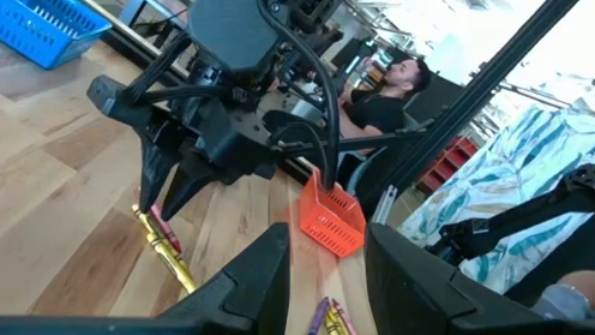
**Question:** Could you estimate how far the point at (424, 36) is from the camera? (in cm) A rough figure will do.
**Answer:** Looks like 411 cm.

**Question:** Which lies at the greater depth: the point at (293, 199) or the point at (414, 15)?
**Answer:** That would be the point at (414, 15).

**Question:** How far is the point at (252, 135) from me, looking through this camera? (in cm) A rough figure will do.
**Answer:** It's roughly 31 cm from the lens.

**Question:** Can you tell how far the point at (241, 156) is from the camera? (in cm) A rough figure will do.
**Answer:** 32 cm, roughly.

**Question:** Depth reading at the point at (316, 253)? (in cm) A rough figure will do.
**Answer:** Around 58 cm.

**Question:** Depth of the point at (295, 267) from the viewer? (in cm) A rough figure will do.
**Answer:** It's roughly 51 cm from the lens.

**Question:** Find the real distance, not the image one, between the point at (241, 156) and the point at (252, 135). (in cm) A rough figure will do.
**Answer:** Approximately 2 cm.

